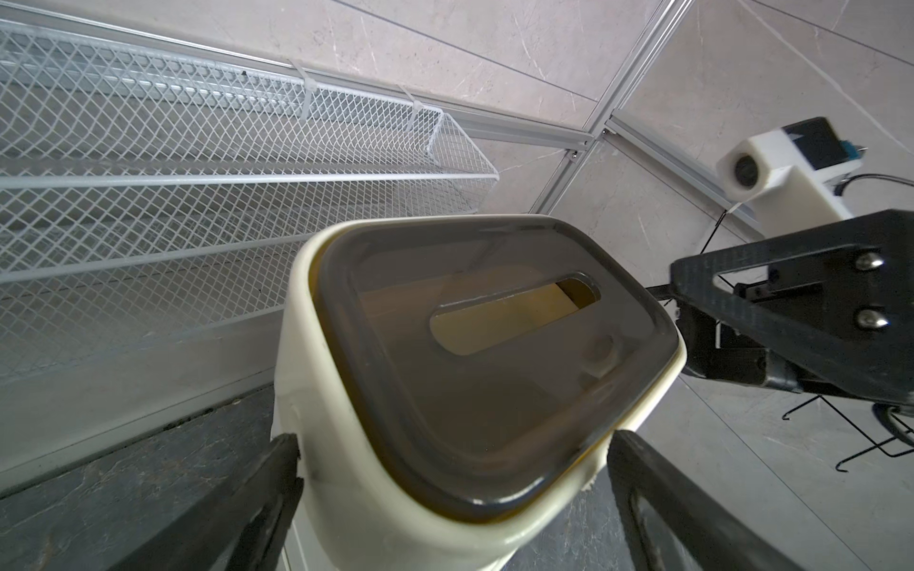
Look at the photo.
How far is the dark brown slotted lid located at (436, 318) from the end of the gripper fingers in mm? 44 mm
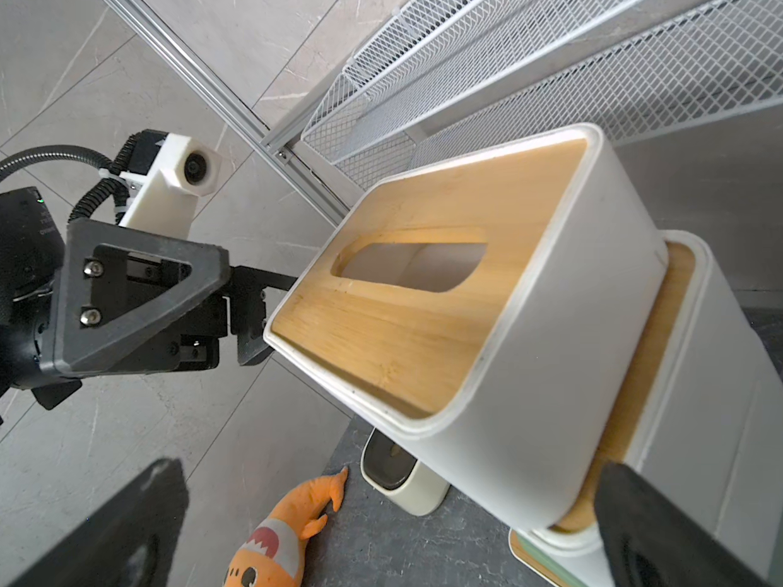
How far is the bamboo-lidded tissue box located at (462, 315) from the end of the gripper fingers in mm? 55 mm
